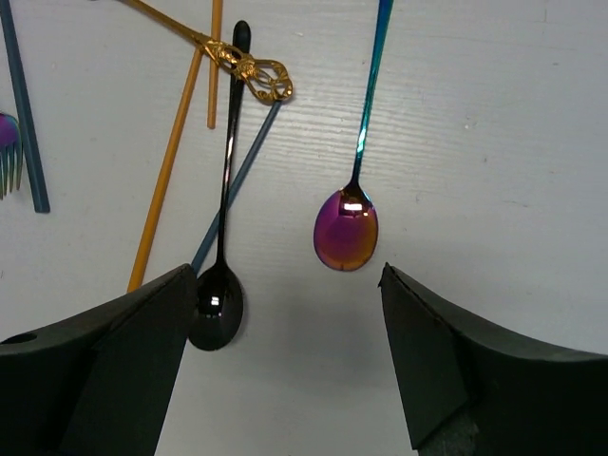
Euclidean distance the surface at column 248, row 306 to the surface at column 66, row 288 (centimeters) = 13.3
the surface at column 542, row 78 distance from the surface at column 541, row 249 (centimeters) = 10.5
depth of the surface at column 541, row 249 (centimeters) = 23.5
the surface at column 39, row 337 camera distance (centimeters) = 7.6
lens-to-surface at column 248, row 306 distance (centimeters) = 25.5
lens-to-surface at column 542, row 78 distance (centimeters) = 22.4
viewer distance to the surface at column 66, row 288 (centimeters) = 26.4
the surface at column 357, row 380 distance from viewpoint (centimeters) = 25.5
